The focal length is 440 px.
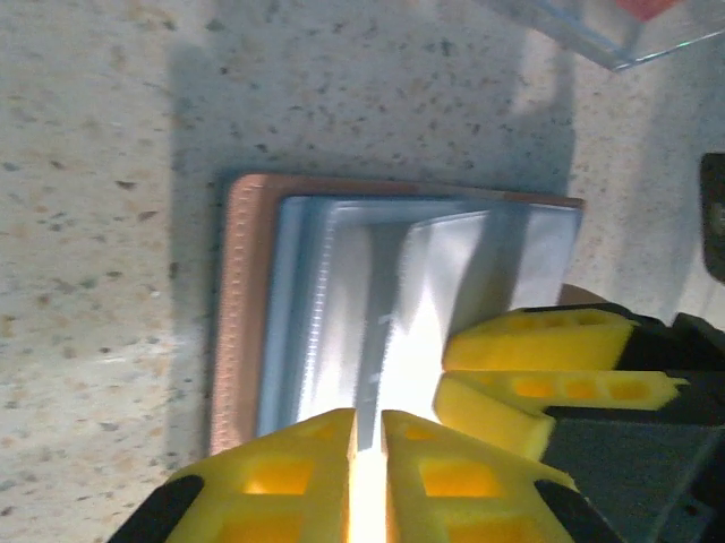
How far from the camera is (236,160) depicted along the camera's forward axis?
10.2 centimetres

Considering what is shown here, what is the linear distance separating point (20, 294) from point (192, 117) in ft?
0.162

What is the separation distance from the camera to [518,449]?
0.114m

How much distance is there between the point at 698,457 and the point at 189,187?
132 millimetres

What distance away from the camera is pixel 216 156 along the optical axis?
0.327ft

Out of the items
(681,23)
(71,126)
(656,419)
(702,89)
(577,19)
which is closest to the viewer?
(71,126)

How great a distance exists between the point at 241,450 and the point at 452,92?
0.379 ft

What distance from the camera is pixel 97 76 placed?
8.2 centimetres

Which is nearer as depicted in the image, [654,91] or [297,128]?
[297,128]

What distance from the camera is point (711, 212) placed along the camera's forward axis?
132mm

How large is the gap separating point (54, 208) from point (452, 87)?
0.109m

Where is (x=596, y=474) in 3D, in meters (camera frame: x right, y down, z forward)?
(0.058, 0.051, 0.109)

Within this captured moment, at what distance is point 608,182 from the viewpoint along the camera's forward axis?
0.700ft

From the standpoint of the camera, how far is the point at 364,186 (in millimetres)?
125

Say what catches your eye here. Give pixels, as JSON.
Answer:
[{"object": "clear plastic container", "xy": [600, 34]}]

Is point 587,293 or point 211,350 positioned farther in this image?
point 587,293

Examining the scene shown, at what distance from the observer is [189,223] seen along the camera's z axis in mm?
101

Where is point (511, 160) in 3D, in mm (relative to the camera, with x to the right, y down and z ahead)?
(55, -41, 163)
